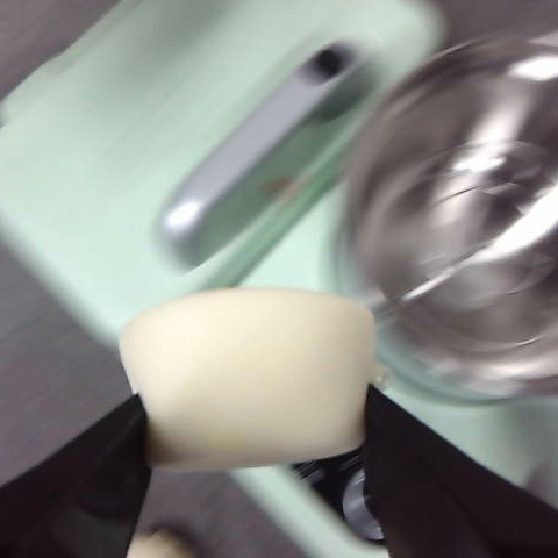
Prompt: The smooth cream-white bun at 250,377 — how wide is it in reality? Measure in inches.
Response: 1.5 in wide.

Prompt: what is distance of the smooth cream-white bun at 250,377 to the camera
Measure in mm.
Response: Roughly 111 mm.

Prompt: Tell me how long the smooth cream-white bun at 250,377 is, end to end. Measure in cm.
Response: I make the smooth cream-white bun at 250,377 about 5.5 cm.

